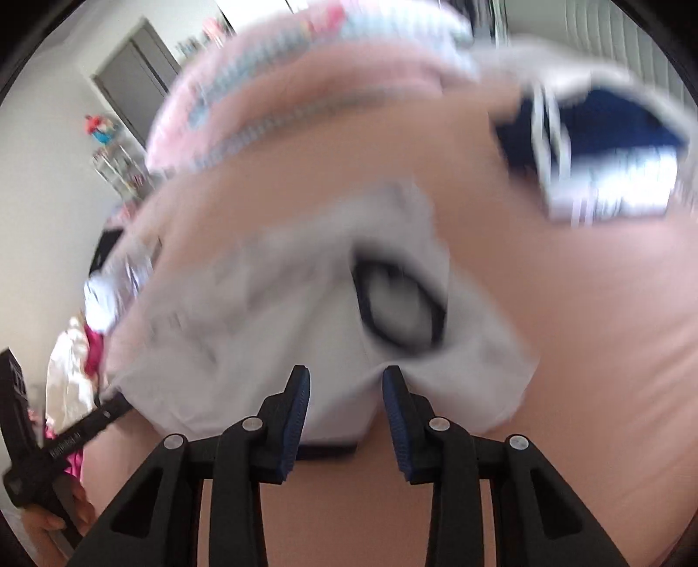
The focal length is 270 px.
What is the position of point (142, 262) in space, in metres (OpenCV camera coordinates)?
(-0.426, -0.085, 0.428)

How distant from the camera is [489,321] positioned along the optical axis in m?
0.14

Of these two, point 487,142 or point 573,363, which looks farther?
point 487,142

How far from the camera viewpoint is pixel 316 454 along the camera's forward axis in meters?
0.14

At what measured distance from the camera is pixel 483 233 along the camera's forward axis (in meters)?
0.19

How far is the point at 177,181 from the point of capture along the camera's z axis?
0.83 m

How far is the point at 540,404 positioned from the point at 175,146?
0.88 m

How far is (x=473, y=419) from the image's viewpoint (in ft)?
0.37

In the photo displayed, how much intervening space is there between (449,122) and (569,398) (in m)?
0.41

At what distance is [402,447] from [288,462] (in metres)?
0.03

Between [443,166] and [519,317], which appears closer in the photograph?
[519,317]

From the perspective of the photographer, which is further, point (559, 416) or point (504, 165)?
point (504, 165)

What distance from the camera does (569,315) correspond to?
13.1 centimetres

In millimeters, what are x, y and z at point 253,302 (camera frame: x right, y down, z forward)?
(-84, -1, 225)

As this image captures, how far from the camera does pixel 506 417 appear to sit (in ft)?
0.38

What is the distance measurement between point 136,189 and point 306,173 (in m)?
2.40

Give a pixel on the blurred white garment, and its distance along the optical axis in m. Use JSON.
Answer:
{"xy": [270, 314], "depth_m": 0.211}

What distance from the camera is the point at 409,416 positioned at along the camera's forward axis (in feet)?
0.25
